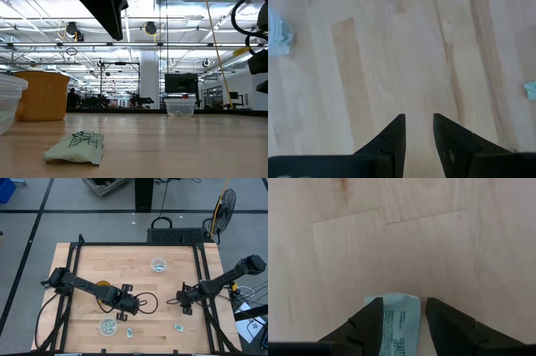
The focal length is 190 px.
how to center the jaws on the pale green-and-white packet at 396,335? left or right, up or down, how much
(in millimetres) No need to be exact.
Left: 5 mm, down: 18 mm
